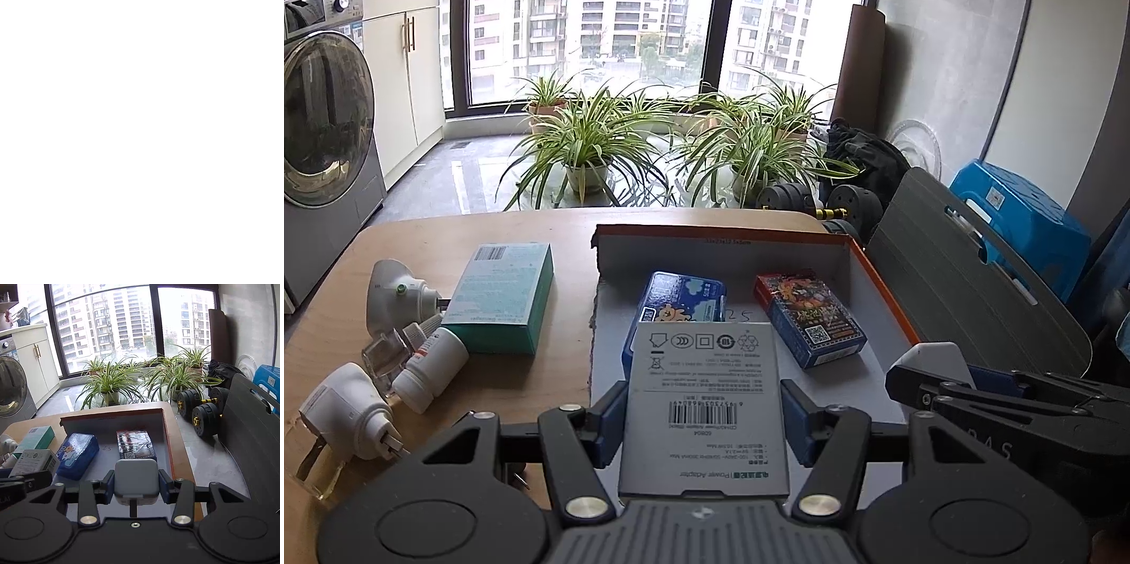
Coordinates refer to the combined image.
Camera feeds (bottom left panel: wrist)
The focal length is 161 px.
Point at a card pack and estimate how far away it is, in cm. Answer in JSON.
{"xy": [136, 446], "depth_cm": 27.7}
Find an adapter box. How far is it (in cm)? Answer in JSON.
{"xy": [33, 462], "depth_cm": 15.4}
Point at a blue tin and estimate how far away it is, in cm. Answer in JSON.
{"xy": [77, 454], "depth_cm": 25.7}
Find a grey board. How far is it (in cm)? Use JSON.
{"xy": [259, 439], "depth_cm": 49.3}
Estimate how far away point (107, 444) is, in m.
0.319
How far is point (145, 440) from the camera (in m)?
0.287
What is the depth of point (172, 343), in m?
1.579
